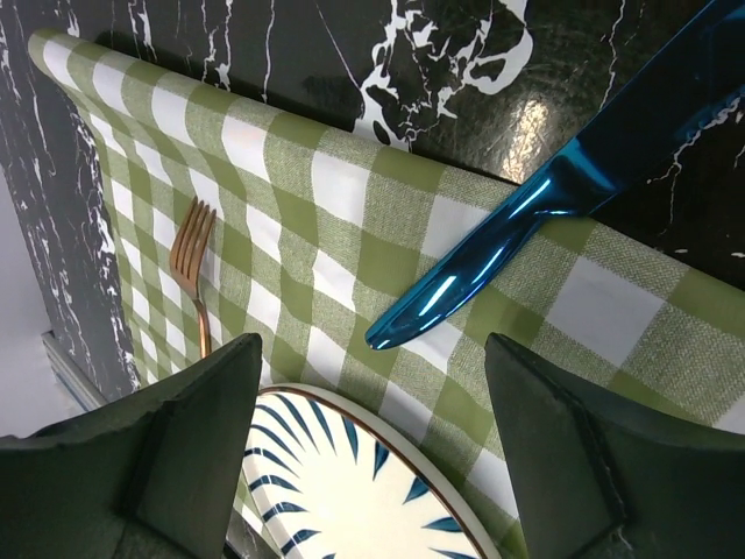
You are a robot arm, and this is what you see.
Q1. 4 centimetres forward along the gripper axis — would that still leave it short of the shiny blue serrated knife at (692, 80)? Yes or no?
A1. no

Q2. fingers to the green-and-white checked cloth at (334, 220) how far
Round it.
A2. The fingertips are 6 centimetres from the green-and-white checked cloth at (334, 220).

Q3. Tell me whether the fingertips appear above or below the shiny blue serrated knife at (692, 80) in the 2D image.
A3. The fingertips appear below the shiny blue serrated knife at (692, 80) in the 2D image.

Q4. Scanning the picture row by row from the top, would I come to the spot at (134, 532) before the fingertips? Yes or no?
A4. No.

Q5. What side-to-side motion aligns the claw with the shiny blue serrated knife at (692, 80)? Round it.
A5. 7 centimetres right, roughly.

